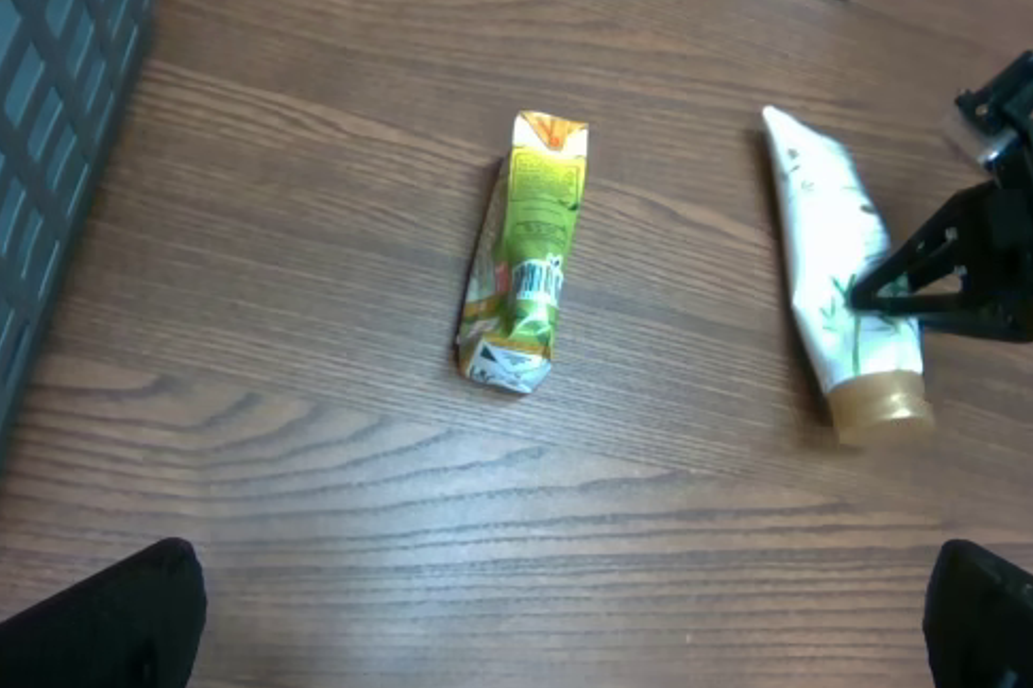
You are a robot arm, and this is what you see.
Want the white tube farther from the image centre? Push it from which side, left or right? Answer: left
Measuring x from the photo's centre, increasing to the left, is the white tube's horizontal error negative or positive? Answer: negative
